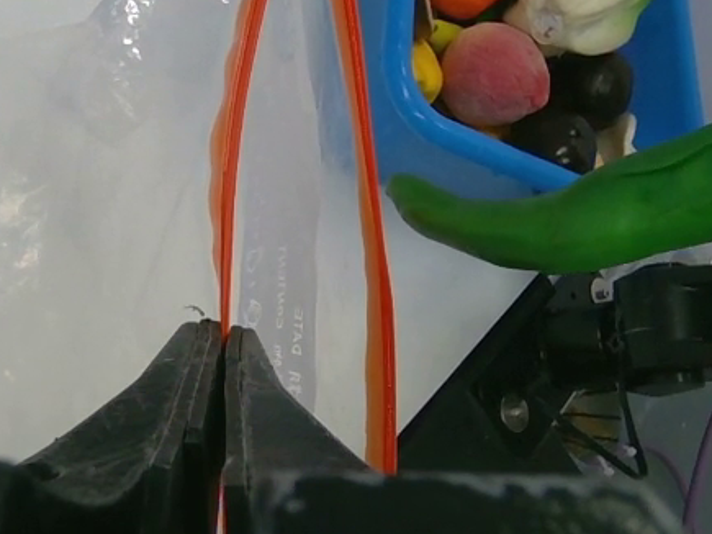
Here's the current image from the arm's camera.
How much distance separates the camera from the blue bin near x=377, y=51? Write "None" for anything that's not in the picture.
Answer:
16.5 in
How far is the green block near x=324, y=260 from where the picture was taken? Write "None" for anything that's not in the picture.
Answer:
None
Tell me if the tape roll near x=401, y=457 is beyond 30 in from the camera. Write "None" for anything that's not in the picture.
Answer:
None
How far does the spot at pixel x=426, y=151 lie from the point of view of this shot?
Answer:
17.5 in
